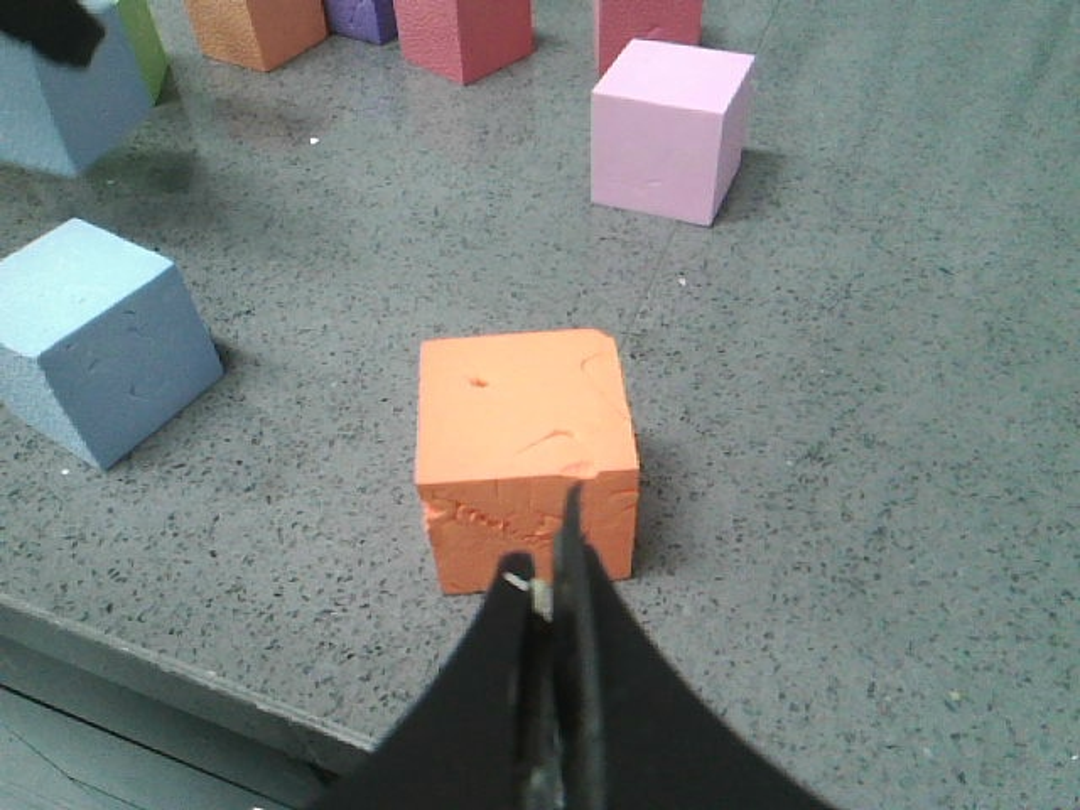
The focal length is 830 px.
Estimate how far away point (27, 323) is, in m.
0.282
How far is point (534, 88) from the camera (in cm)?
51.2
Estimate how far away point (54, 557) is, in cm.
28.6
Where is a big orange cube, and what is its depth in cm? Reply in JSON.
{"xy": [523, 417], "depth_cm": 24.4}
